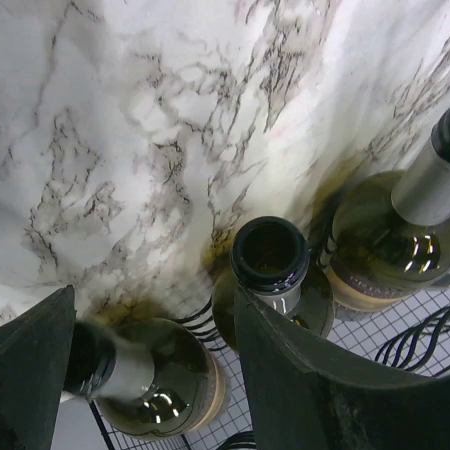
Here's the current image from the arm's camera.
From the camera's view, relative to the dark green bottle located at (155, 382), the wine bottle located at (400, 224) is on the right.
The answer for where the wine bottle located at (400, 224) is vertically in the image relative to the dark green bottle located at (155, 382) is up.
